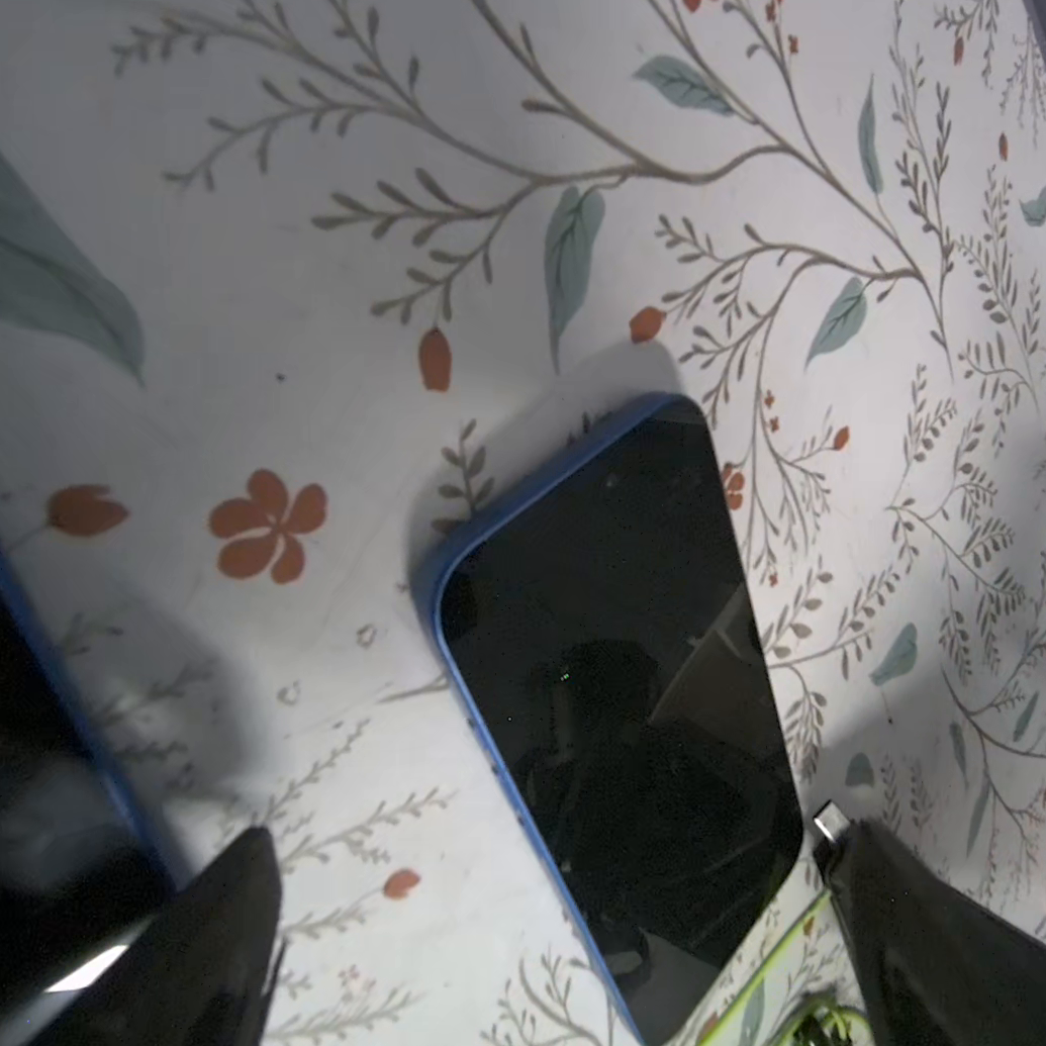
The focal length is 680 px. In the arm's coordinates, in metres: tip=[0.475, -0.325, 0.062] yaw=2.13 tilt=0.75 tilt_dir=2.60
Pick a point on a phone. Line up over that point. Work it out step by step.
Phone: at (588, 610)
Where the gripper would land: (421, 740)
Offset right in the image ≈ 0.033 m
Offset up in the image ≈ 0.018 m
Image right, in the arm's axes = (cos(yaw), sin(yaw)) = (cos(2.13), sin(2.13)) = (-0.531, 0.848)
Image up, in the arm's axes = (-sin(yaw), cos(yaw)) = (-0.848, -0.531)
Move = offset right · image right + offset up · image up = 0.033 · (-0.531, 0.848) + 0.018 · (-0.848, -0.531) = (-0.033, 0.018) m
New position = tip + move = (0.475, -0.325) + (-0.033, 0.018) = (0.442, -0.307) m
Length of the move = √((-0.033)² + 0.018²) = 0.038 m
Lined up before moving (within 0.02 m)? 0.038 ≥ 0.02, so no
